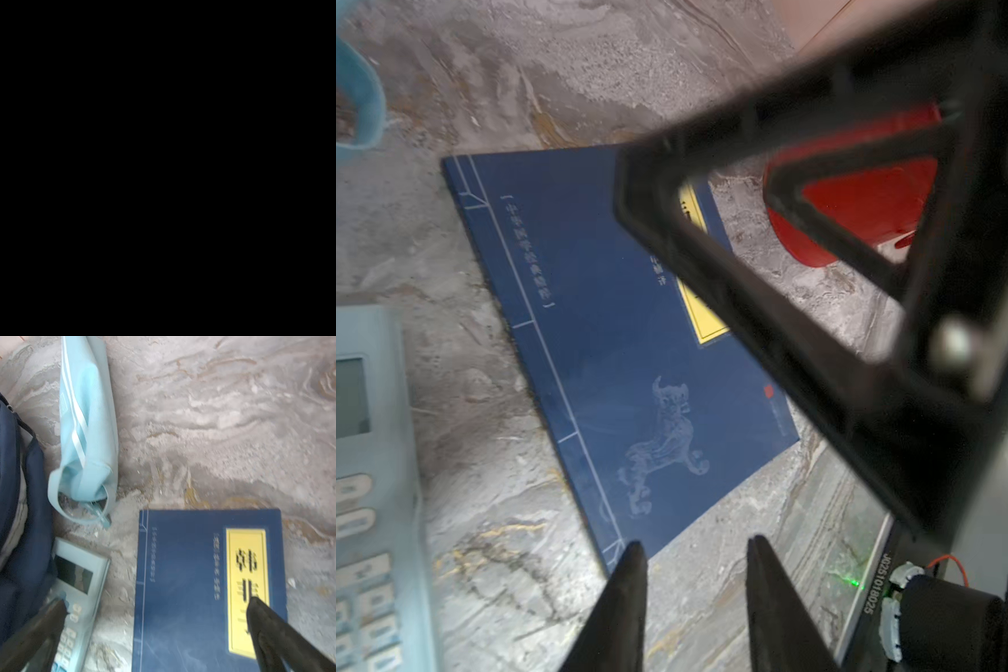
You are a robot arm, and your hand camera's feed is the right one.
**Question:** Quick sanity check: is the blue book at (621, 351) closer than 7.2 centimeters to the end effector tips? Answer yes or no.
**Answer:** no

